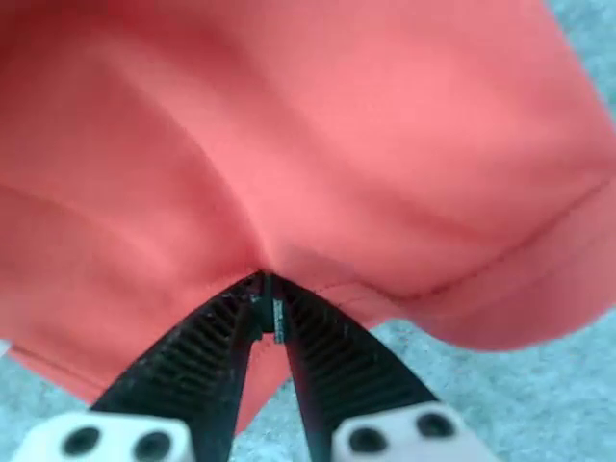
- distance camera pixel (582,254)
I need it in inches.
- 4.6 inches.
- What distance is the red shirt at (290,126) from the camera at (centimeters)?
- 11.9 centimeters.
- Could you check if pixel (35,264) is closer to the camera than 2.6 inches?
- No.
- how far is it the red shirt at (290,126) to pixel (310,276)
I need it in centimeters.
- 4.6 centimeters.
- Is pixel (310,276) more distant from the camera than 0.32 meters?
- No.
